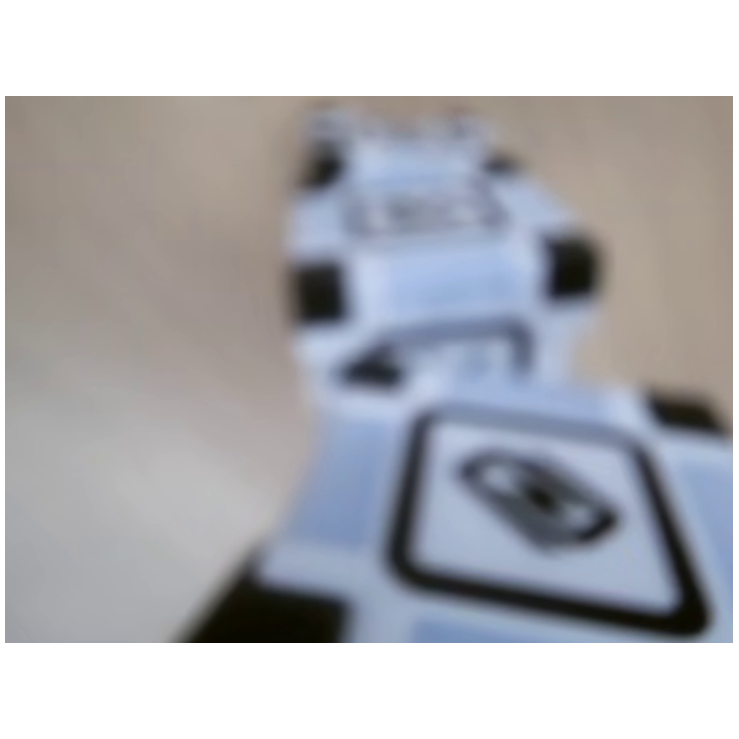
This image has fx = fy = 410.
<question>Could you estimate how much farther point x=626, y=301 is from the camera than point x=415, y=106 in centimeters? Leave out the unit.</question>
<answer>2.6</answer>
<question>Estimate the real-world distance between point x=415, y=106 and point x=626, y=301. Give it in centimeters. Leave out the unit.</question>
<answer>11.5</answer>
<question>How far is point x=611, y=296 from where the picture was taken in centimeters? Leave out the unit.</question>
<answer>16.4</answer>
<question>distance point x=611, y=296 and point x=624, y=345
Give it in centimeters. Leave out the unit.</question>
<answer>2.4</answer>
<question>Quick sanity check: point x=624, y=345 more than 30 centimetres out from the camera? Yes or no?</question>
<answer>no</answer>
